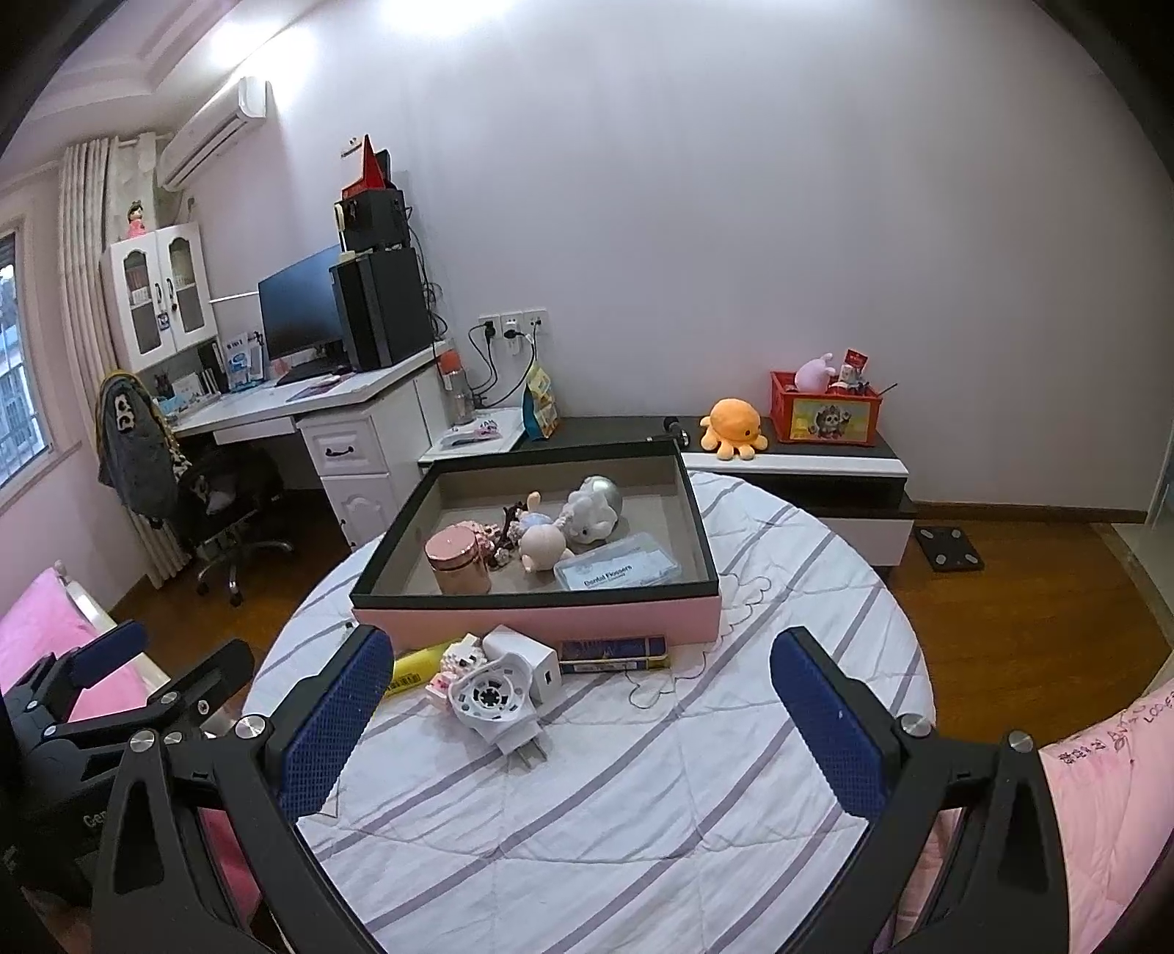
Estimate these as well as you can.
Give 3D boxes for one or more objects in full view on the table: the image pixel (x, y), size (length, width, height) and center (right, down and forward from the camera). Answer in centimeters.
white power adapter: [493, 700], [5.2, 5.1, 3.9], [-5.7, 14.8, 25.5] cm
small plush doll: [464, 657], [5.4, 2.1, 3.9], [-8.7, 13.9, 28.0] cm

